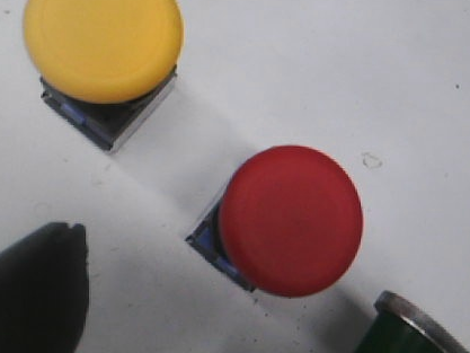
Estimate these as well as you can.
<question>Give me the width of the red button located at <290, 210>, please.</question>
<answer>0.038 m</answer>
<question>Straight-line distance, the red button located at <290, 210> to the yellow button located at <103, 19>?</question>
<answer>0.067 m</answer>
